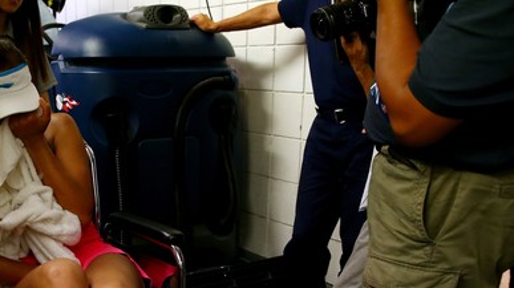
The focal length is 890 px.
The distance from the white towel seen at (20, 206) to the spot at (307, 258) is 1.40 m.
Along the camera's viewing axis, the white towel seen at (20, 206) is 2.88 m out.
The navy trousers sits 3.63 m from the camera.
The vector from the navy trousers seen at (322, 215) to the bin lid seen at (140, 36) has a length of 1.07 m.
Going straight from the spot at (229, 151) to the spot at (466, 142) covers 1.87 m.
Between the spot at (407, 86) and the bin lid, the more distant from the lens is the bin lid.
